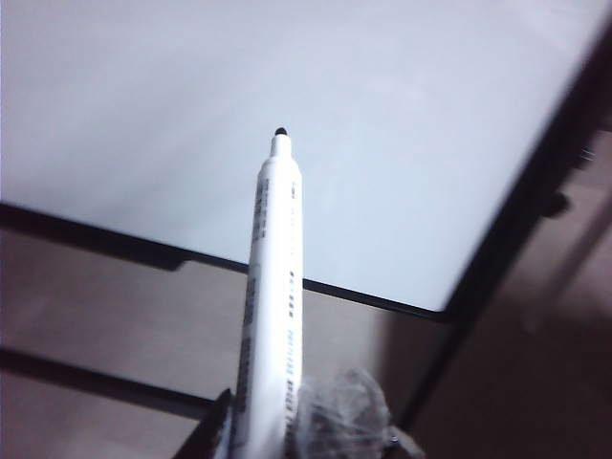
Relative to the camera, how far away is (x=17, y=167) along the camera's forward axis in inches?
19.83

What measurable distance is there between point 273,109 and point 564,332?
1472mm

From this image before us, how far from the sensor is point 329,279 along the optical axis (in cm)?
50.9

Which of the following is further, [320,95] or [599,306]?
[599,306]

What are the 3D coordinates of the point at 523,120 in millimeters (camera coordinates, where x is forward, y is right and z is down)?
(360, 175, -89)

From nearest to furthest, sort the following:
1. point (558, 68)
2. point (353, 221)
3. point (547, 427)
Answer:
point (558, 68) → point (353, 221) → point (547, 427)

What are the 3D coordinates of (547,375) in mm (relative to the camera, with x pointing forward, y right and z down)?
(1327, 716, 447)

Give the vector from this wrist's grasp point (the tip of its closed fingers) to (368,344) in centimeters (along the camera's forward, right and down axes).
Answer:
(125.3, 18.6, 32.4)

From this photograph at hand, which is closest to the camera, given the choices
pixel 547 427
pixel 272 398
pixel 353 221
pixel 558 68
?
pixel 272 398

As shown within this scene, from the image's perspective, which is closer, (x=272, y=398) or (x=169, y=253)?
(x=272, y=398)

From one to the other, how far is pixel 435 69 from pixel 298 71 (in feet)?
0.37

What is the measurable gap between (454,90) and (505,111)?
0.149ft

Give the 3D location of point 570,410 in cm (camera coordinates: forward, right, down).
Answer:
(124.3, 73.9, 52.1)

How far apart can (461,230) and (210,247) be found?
11.10 inches

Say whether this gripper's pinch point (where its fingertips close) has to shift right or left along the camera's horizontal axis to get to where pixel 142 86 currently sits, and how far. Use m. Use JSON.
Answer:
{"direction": "left", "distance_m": 0.150}

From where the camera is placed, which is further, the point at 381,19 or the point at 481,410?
the point at 481,410

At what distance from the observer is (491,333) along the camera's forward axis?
4.679 ft

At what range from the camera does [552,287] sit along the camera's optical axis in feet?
4.41

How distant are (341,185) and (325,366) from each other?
0.95 m

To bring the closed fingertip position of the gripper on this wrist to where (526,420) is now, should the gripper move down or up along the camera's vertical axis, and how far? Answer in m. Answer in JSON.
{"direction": "down", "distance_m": 0.492}

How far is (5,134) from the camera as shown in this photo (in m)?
0.48

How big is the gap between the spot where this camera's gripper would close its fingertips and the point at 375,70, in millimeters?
318

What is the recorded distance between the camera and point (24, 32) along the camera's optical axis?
0.40 m

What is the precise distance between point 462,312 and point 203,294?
1.03 m

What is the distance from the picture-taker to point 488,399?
4.059ft

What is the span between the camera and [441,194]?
41.6 cm

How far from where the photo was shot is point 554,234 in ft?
6.31
